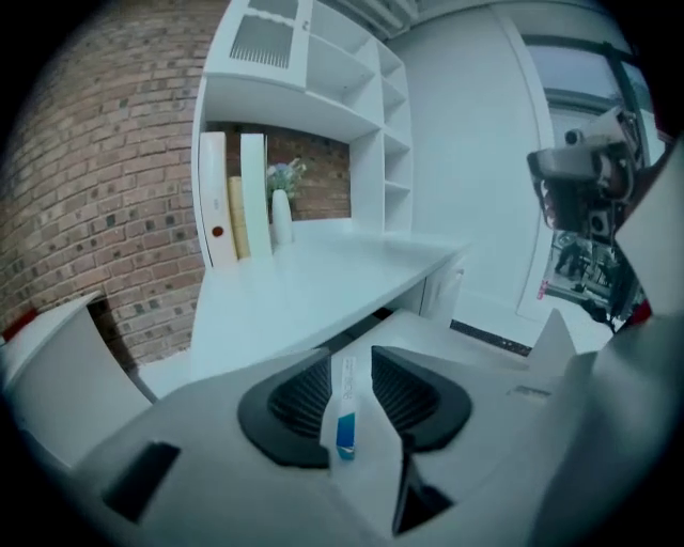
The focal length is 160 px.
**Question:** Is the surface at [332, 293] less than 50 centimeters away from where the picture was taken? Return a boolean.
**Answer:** True

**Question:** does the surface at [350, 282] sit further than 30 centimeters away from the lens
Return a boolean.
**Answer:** False

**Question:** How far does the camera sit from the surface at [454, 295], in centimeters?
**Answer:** Somewhere near 69.5 centimeters.

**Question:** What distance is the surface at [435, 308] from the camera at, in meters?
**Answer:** Roughly 0.442 meters.

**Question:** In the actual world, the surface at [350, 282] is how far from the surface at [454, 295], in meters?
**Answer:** 0.696 meters or so.

